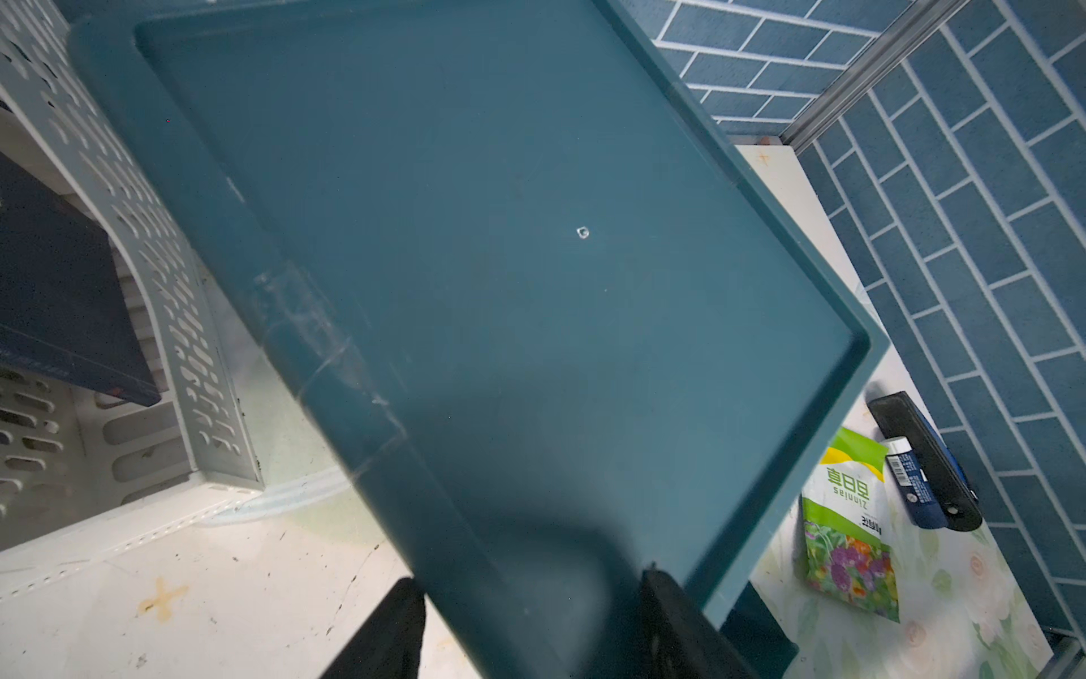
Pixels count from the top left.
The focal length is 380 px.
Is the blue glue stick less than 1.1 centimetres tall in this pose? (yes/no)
no
